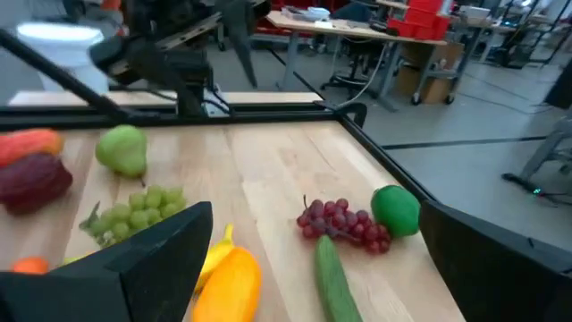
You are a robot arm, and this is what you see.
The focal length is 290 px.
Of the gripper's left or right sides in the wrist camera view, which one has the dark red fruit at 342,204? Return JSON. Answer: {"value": "right"}
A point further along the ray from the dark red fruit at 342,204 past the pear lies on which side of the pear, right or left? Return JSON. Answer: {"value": "left"}
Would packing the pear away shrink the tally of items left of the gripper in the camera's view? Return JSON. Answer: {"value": "yes"}
